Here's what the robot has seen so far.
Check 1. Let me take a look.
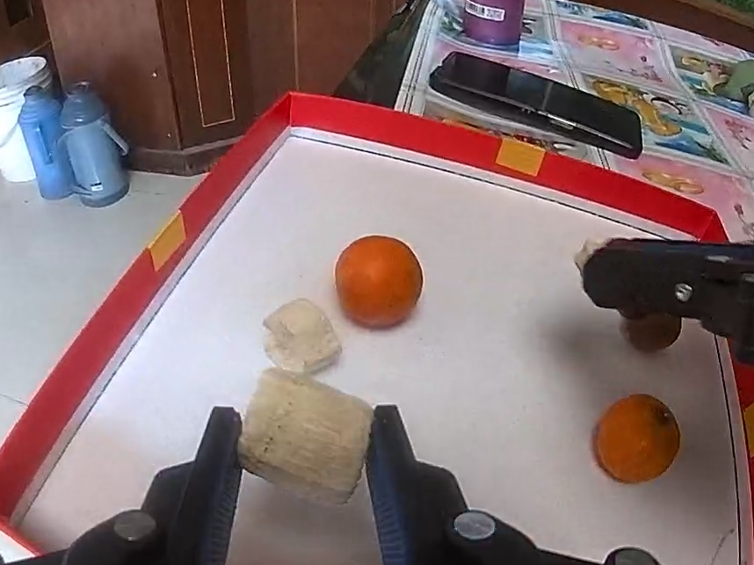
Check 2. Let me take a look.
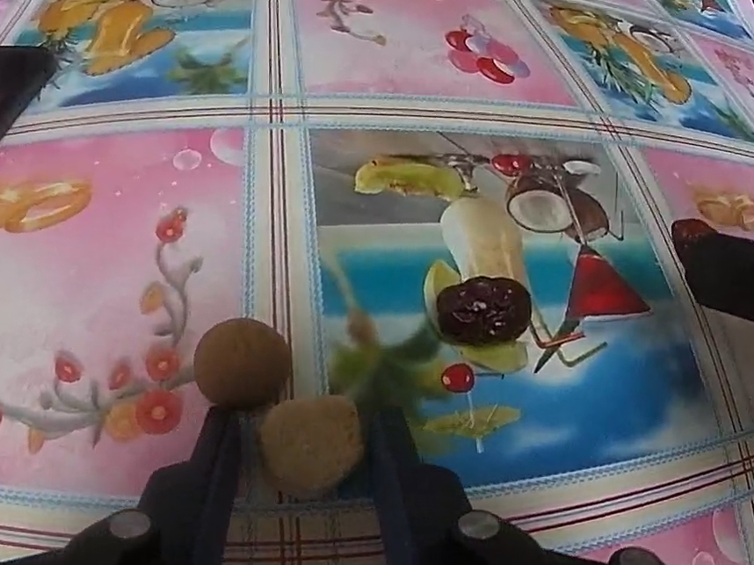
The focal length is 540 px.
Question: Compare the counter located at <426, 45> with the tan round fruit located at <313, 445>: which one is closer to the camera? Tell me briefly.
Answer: The tan round fruit, by the look of it.

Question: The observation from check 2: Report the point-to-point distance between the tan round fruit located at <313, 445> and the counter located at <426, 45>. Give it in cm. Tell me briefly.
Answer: Around 19.4 cm, point to point.

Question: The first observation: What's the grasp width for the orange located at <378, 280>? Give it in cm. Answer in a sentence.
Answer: I'd put it at 3.3 cm.

